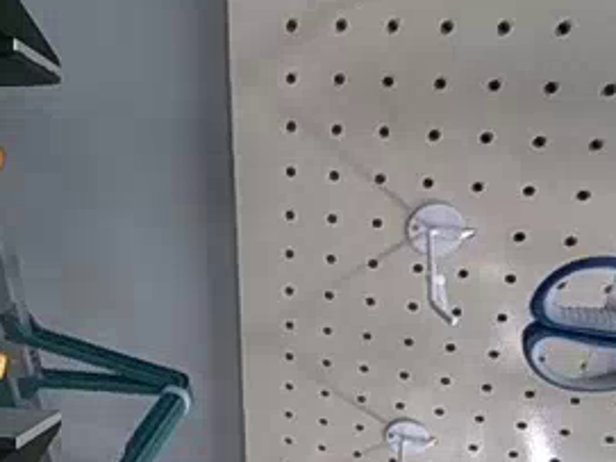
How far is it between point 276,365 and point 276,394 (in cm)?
2.9

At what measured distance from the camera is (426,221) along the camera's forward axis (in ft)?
1.018

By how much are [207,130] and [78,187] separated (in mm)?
130

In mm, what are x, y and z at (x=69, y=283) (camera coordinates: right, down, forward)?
(-220, 48, 445)

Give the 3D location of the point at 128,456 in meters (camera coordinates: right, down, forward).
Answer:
(-0.086, 0.107, 0.227)

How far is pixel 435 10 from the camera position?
27.1 centimetres

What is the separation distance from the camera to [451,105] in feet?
0.938

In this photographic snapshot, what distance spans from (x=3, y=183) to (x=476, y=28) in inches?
15.39

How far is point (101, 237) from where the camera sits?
418 mm

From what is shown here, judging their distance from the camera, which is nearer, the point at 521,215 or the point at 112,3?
the point at 521,215

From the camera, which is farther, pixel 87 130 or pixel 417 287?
pixel 87 130

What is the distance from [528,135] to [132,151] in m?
0.278

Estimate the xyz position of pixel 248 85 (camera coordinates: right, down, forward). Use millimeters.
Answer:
(-37, -90, 307)

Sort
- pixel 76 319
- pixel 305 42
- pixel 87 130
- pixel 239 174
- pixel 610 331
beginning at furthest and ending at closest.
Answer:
pixel 76 319, pixel 87 130, pixel 239 174, pixel 305 42, pixel 610 331

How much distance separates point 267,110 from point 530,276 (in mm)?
195

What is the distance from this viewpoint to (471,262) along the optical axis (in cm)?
31.7

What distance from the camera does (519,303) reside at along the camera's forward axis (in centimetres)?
32.0

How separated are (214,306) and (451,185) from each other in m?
0.222

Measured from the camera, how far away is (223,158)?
0.368 meters

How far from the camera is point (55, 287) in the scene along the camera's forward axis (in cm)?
45.1

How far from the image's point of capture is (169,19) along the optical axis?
0.339m

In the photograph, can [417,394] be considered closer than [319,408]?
Yes

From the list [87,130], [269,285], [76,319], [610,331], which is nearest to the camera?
[610,331]
